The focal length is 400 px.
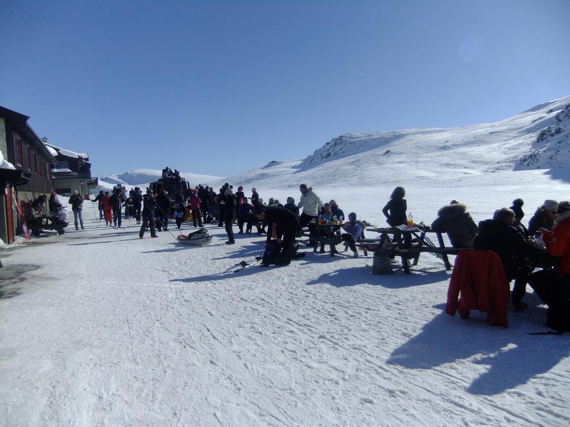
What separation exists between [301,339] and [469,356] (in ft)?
5.70

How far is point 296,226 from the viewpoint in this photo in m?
8.82

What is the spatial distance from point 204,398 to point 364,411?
1.32m

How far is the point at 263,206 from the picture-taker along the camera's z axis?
34.0ft

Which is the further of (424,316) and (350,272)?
(350,272)

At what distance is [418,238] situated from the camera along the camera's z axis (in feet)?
27.4

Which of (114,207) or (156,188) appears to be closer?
(114,207)

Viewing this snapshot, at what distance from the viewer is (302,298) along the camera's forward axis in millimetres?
6141

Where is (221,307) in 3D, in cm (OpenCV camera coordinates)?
(-92, 138, 582)

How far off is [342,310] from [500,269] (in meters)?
2.04

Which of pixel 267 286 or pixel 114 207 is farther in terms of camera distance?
pixel 114 207

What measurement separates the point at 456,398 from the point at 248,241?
32.6ft

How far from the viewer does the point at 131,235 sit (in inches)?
615

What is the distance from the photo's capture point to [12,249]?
12.1m

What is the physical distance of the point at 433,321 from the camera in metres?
4.93

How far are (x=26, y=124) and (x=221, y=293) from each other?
19.4 meters

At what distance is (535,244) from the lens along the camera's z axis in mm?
5609

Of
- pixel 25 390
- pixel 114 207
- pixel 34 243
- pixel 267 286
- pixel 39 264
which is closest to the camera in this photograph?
pixel 25 390

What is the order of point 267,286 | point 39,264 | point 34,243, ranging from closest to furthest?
point 267,286 → point 39,264 → point 34,243

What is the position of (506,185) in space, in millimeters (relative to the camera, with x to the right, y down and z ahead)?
(20539, -2603, 36875)

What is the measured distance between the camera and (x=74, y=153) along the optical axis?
54844 mm

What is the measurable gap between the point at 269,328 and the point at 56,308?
334 cm

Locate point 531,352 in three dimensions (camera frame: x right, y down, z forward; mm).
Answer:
(2453, 1383, 3967)
